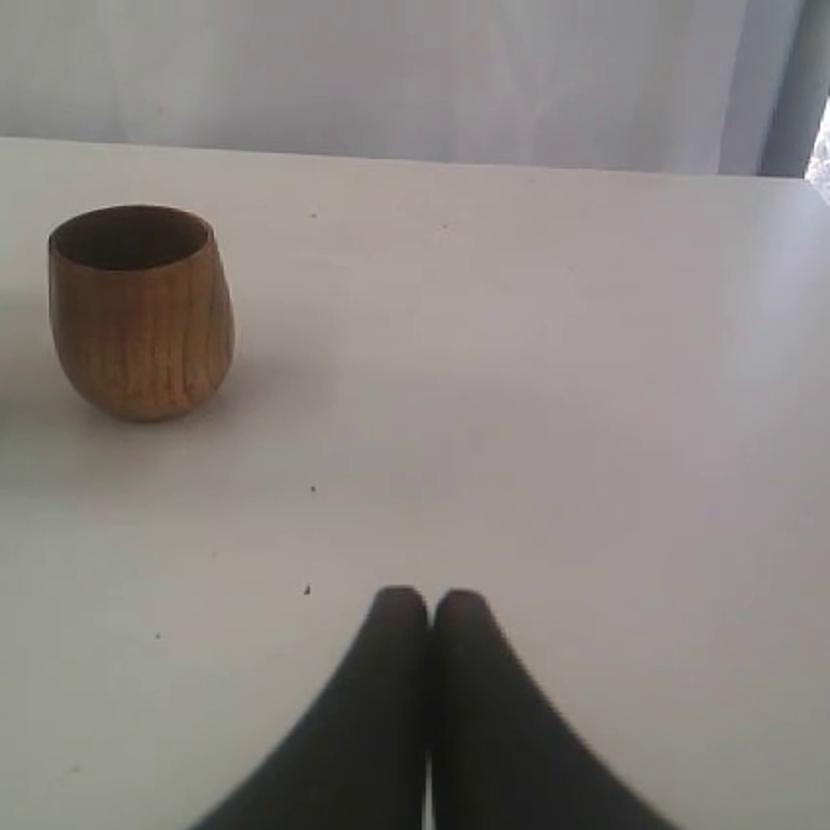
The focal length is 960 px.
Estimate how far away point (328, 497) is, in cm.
41.7
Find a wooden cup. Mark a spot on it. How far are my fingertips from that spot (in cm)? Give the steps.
Where the fingertips would meet: pixel (431, 700), depth ≈ 12.0 cm
Wooden cup: pixel (140, 293), depth ≈ 41.4 cm
Forward = object depth − fingertip depth = 41.4 − 12.0 = 29.4 cm
Right of the fingertips ≈ -12.1 cm
Down from the fingertips ≈ -9.2 cm
Total distance = √(forward² + right² + down²) = √(29.4² + (-12.1)² + (-9.2)²) = 33.1 cm
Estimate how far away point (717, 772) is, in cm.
31.4
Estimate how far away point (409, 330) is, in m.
0.540
